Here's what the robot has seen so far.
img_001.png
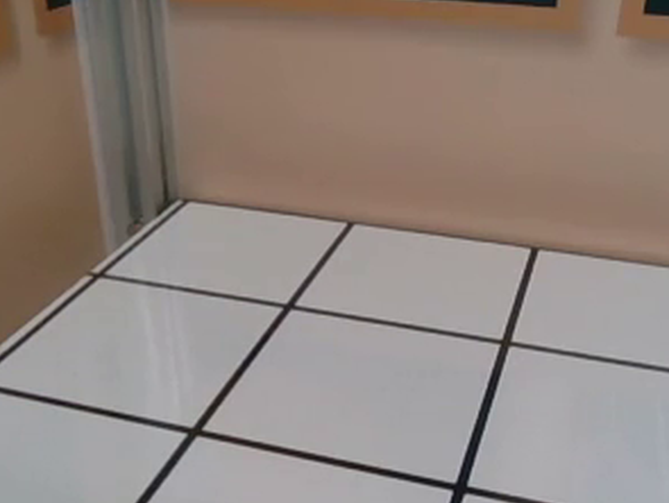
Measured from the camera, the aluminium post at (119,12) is 0.512 m away.
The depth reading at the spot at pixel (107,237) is 0.543 m.
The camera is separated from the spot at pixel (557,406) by 0.345 m.
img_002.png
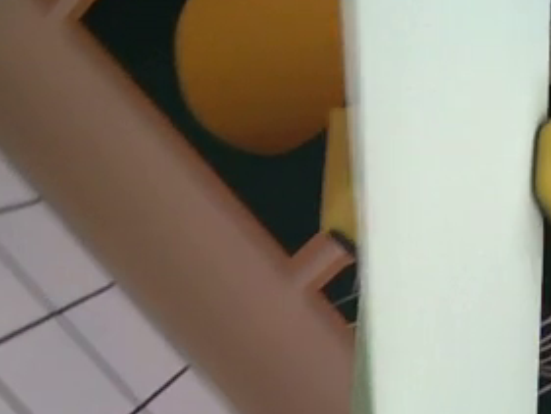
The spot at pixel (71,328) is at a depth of 0.636 m.
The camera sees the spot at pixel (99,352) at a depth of 0.639 m.
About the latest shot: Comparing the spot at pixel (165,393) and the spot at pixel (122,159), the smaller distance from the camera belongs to the spot at pixel (165,393).
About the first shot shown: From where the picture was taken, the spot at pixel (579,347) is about 0.386 m away.
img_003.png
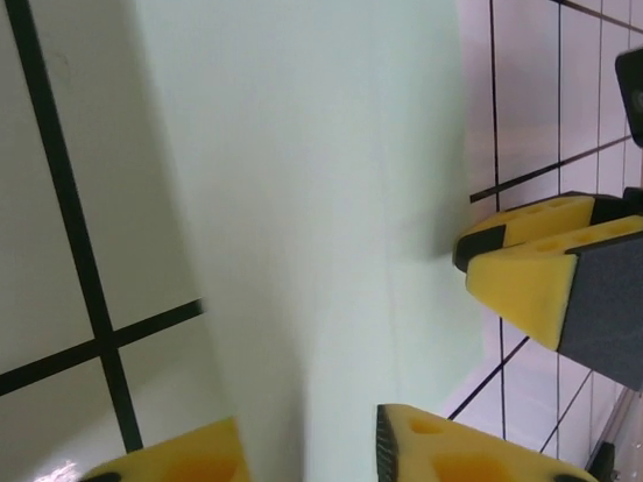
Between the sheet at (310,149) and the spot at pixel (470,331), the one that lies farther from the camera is the spot at pixel (470,331).
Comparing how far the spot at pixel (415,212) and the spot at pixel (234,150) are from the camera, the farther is the spot at pixel (415,212).
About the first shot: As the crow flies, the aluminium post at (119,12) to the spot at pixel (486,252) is 0.242 m.
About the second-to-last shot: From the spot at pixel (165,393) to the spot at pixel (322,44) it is 0.345 m.
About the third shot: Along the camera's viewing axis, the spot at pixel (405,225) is 0.177 m out.
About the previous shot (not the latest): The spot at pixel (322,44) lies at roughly 0.734 m from the camera.
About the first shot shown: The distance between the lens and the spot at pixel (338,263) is 0.459 m.
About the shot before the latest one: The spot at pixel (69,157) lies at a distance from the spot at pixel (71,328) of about 0.233 m.
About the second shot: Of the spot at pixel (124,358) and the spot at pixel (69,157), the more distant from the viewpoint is the spot at pixel (69,157).
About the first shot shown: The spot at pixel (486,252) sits 0.469 m from the camera.
